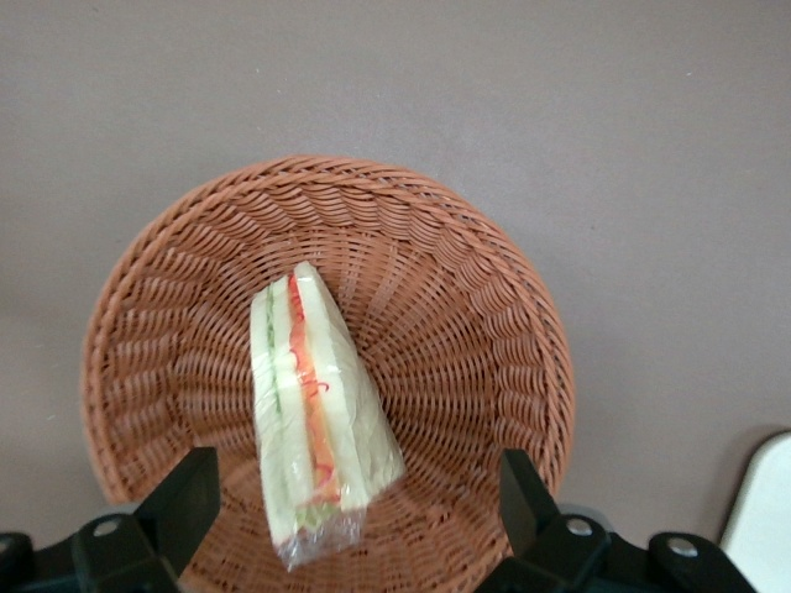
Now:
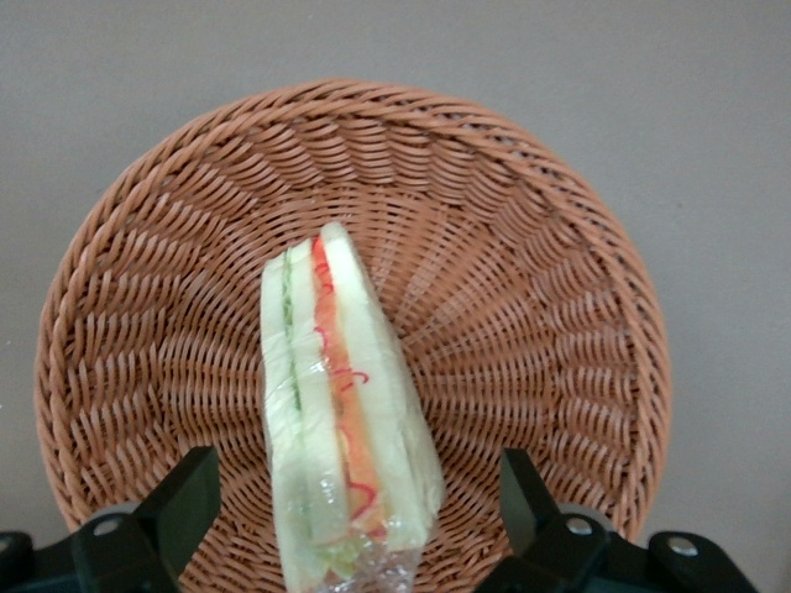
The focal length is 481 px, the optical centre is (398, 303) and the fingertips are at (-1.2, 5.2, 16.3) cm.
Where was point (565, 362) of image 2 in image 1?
[500, 362]
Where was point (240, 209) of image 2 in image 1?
[231, 252]
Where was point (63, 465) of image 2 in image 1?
[107, 461]
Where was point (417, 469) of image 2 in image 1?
[368, 452]
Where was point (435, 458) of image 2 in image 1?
[386, 444]
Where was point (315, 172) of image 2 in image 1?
[289, 220]
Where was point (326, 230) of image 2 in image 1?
[299, 269]
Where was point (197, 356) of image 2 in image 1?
[204, 370]
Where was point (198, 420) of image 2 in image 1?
[208, 421]
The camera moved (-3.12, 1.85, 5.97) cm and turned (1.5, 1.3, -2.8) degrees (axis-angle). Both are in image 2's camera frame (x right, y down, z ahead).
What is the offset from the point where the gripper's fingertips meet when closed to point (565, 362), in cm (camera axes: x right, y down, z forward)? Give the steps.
In image 1: (500, 362)
Lens distortion: small
Without the rotation = (500, 362) rotated by (-1.5, -1.3, 2.8) degrees = (486, 379)
Parallax in x = 486 - 565 = -79 px
Pixels from centre = 486 - 398 = 88 px
Depth = (focal length * move right - pixels from centre * move ahead) / parallax = (481 * (-3.12) - 88 * 5.97) / (-79) = (-1500.72 - 525.36) / (-79) = -2026.08 / (-79) = 25.6 cm
Right of the camera = (x - centre x) * depth / focal length = (565 - 398) * 25.6 / 481 = 8.9 cm
Down from the camera = (y - centre y) * depth / focal length = (362 - 303) * 25.6 / 481 = 3.1 cm
From the fingertips = (right, down, depth) - fingertips = (8.9, 3.1, 25.6) - (-1.2, 5.2, 16.3) = (10.1, -2.1, 9.3) cm
Between the fingers? no
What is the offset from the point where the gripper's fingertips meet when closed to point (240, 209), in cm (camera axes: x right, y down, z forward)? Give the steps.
In image 1: (231, 252)
Lens distortion: small
Without the rotation = (231, 252) rotated by (-1.5, -1.3, 2.8) degrees = (222, 256)
Parallax in y = 256 - 209 = 47 px
Pixels from centre = 256 - 303 = -47 px
Depth = (focal length * move down - pixels from centre * move ahead) / parallax = (481 * 1.85 - (-47) * 5.97) / 47 = (889.85 - (-280.59)) / 47 = 1170.44 / 47 = 24.9 cm
Right of the camera = (x - centre x) * depth / focal length = (240 - 398) * 24.9 / 481 = -8.2 cm
Down from the camera = (y - centre y) * depth / focal length = (209 - 303) * 24.9 / 481 = -4.9 cm
From the fingertips = (right, down, depth) - fingertips = (-8.2, -4.9, 24.9) - (-1.2, 5.2, 16.3) = (-7.0, -10.1, 8.6) cm
Between the fingers? no
